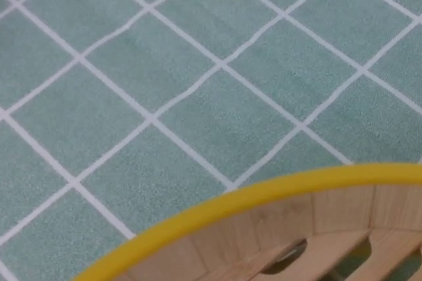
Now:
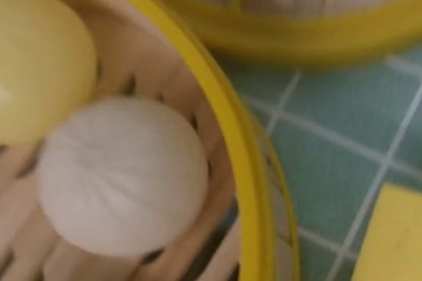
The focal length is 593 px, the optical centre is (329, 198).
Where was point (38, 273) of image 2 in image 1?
out of view
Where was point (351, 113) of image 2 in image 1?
out of view
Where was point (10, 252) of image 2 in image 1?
out of view
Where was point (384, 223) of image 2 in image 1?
out of view
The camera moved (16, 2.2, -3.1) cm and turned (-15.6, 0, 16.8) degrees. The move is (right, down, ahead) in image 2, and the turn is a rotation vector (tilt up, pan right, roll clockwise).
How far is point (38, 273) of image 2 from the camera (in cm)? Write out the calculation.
Same point in image 1: out of view, so can't triangulate
Depth ≈ 20.2 cm
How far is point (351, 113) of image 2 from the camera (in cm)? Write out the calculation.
Same point in image 1: out of view, so can't triangulate
Depth ≈ 23.3 cm
